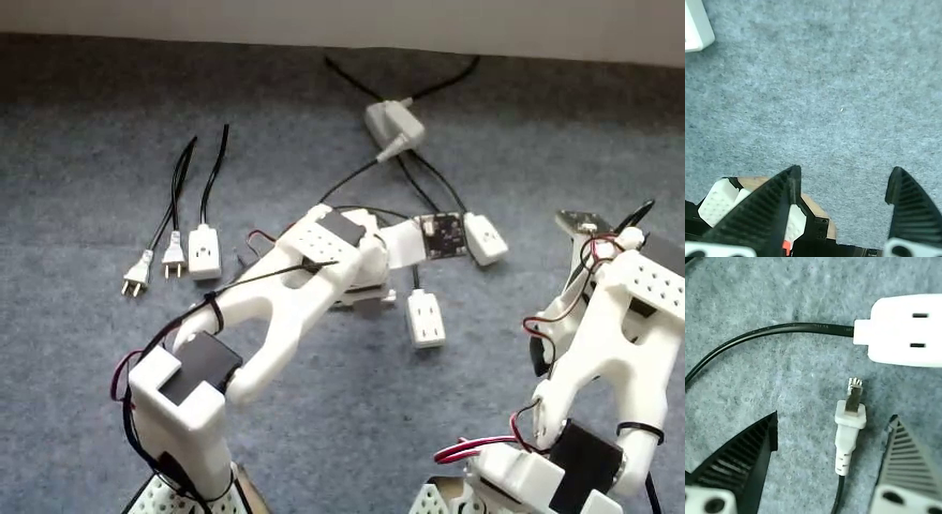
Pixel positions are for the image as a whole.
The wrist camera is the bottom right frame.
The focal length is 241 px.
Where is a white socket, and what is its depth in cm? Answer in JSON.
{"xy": [915, 330], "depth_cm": 9.9}
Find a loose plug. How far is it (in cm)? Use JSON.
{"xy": [850, 423], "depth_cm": 12.8}
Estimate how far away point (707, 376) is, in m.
0.156
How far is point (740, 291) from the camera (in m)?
0.139
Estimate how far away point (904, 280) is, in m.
0.115
